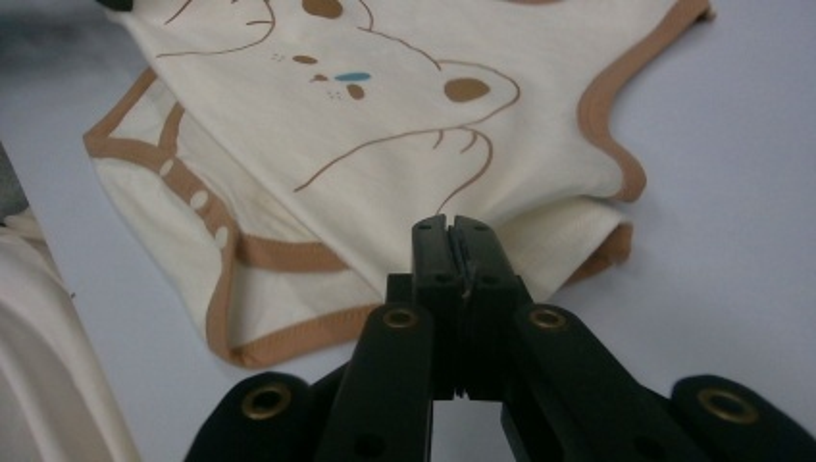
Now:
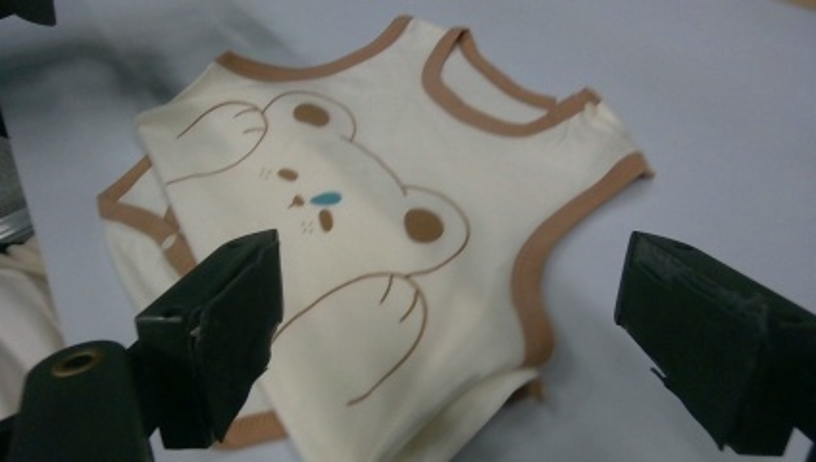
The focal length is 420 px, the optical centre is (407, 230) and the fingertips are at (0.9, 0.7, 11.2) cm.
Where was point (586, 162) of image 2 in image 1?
[636, 15]
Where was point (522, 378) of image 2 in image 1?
[613, 218]
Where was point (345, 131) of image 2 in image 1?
[361, 22]
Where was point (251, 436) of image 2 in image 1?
[282, 351]
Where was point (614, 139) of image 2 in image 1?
out of view
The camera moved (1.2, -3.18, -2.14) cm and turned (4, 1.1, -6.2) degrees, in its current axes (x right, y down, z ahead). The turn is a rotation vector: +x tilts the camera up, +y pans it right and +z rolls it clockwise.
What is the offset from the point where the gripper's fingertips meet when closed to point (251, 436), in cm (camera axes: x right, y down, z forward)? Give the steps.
Same point in image 1: (282, 351)
Lens distortion: small
With the camera's turn undone = (282, 351) rotated by (-4, -1.1, 6.2) degrees = (256, 369)
Disparity in y = 369 - 436 = -67 px
Pixels from centre = 369 - 230 = 139 px
Depth = (focal length · move down - pixels from centre · move ahead) / disparity = (420 · (-3.18) - 139 · (-2.14)) / (-67) = (-1335.6 - (-297.46)) / (-67) = -1038.14 / (-67) = 15.5 cm
Right of the camera = (x - centre x) · depth / focal length = (251 - 407) · 15.5 / 420 = -5.8 cm
Down from the camera = (y - centre y) · depth / focal length = (436 - 230) · 15.5 / 420 = 7.6 cm
Offset = (right, down, depth) - fingertips = (-5.8, 7.6, 15.5) - (0.9, 0.7, 11.2) = (-6.7, 6.9, 4.3) cm
Is that point where the fingertips would close? no
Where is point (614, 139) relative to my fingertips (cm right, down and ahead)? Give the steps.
Same point in image 1: out of view, so can't triangulate
Depth ≈ 23.9 cm
Right of the camera = (x - centre x) · depth / focal length = (614 - 407) · 23.9 / 420 = 11.8 cm
Down from the camera = (y - centre y) · depth / focal length = (139 - 230) · 23.9 / 420 = -5.2 cm
Offset = (right, down, depth) - fingertips = (11.8, -5.2, 23.9) - (0.9, 0.7, 11.2) = (10.9, -5.9, 12.7) cm
Is that point where the fingertips would close? no
